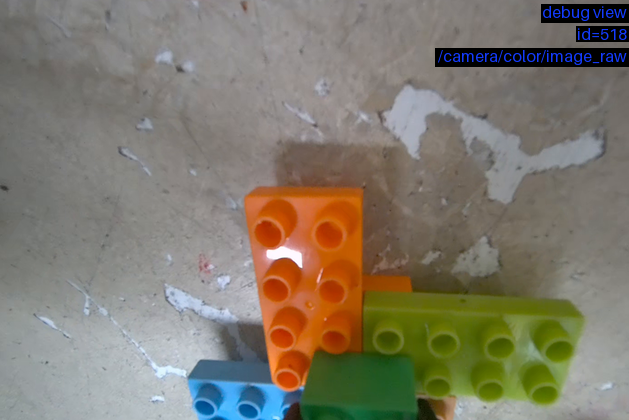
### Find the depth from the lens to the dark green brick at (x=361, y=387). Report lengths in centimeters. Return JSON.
{"estimate_cm": 8.7}

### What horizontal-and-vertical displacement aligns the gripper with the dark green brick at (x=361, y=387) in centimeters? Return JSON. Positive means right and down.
{"right_cm": 0.1, "down_cm": -1.5}

